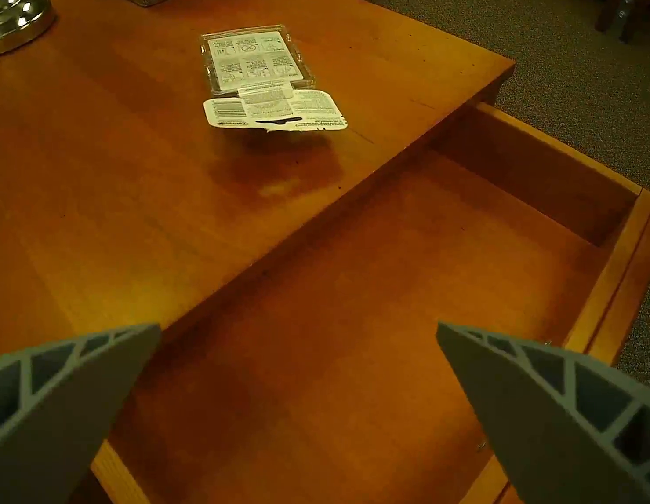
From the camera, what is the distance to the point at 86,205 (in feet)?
0.928

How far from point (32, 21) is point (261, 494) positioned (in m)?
0.539

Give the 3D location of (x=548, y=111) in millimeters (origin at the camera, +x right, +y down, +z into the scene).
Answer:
(784, -475, 1428)

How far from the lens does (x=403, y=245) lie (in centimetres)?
40.6

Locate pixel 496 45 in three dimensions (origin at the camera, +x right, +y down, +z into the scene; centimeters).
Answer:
(73.1, -85.1, 169.3)

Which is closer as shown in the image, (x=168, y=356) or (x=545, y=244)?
(x=168, y=356)

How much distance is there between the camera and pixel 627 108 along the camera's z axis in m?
1.481

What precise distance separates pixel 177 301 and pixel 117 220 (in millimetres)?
81

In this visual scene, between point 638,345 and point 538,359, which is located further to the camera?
point 638,345

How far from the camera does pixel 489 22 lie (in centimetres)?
182.4

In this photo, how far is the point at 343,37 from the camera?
44.6 cm

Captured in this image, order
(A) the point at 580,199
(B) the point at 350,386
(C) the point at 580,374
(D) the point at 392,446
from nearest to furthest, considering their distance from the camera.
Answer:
(C) the point at 580,374, (D) the point at 392,446, (B) the point at 350,386, (A) the point at 580,199

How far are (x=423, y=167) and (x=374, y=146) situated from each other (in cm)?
15.4

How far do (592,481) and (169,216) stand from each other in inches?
10.60

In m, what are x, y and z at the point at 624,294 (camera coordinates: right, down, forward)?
(0.211, 0.032, 0.290)

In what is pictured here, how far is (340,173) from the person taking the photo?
1.028 ft

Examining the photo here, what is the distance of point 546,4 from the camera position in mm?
2019

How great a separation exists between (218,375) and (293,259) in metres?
0.121

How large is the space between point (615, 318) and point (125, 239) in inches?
12.98

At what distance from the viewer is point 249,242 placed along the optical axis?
272 mm

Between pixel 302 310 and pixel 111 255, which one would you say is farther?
pixel 302 310

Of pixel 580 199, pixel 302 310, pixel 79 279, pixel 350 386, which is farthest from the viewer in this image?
pixel 580 199

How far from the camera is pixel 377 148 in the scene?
33.3 centimetres
